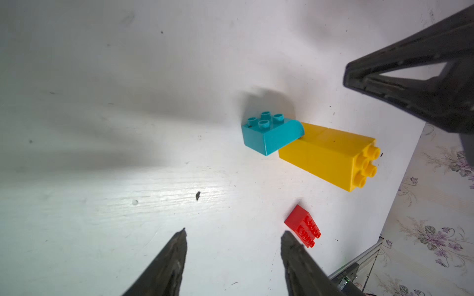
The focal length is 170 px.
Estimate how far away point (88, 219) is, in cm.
11.2
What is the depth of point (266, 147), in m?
0.132
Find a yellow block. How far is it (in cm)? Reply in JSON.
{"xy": [336, 154], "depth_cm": 12.9}
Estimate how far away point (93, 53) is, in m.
0.092
